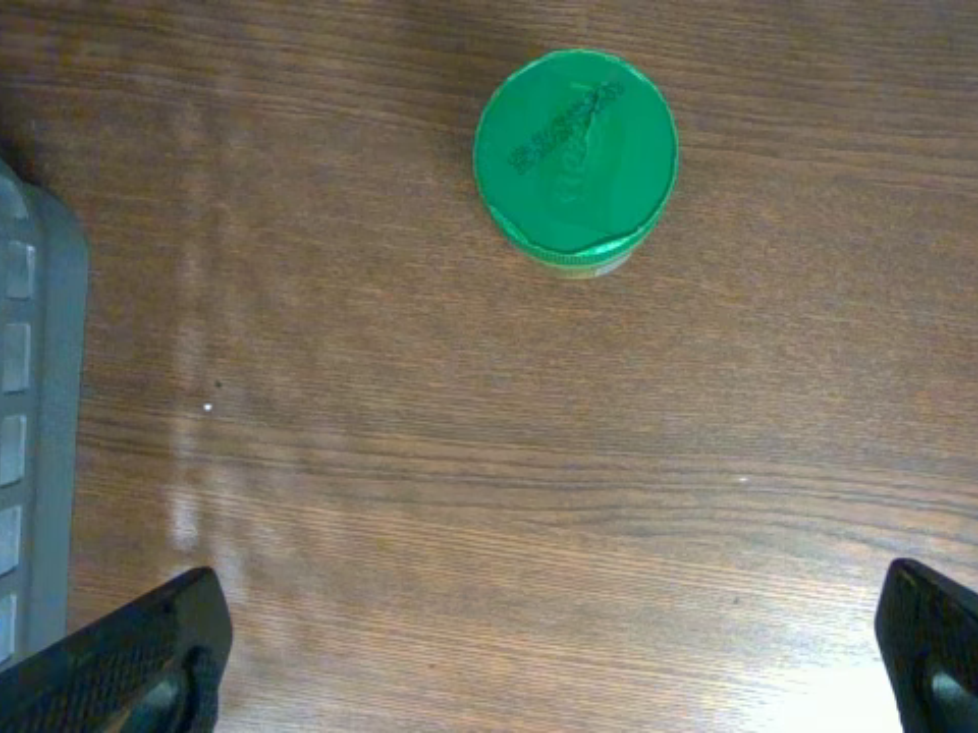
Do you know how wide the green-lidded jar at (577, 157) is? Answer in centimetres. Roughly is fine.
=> Approx. 7 cm.
